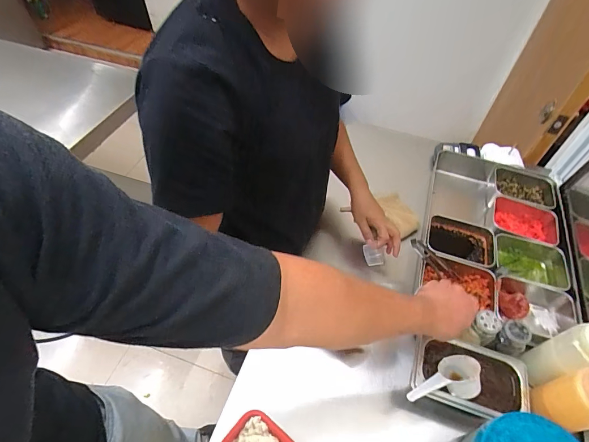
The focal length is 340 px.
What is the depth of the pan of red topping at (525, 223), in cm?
75.3
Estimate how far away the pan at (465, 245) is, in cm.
72.5
